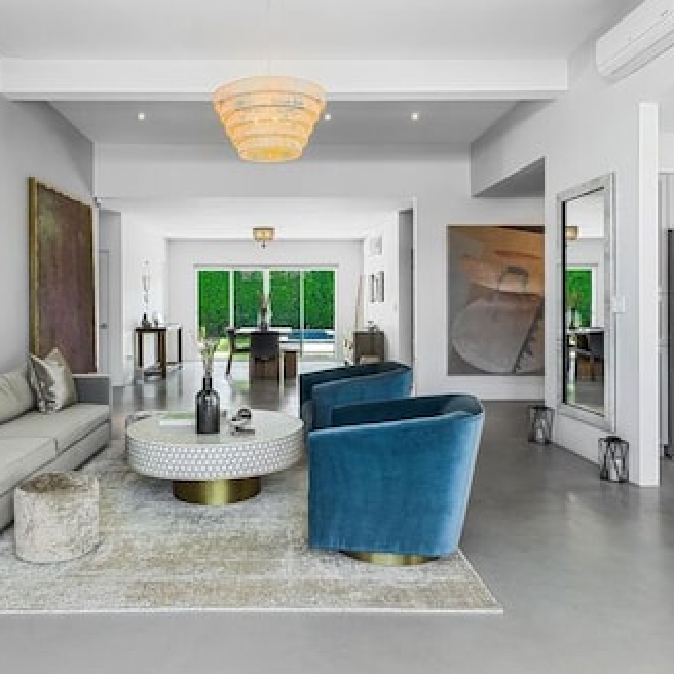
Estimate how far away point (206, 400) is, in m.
4.254
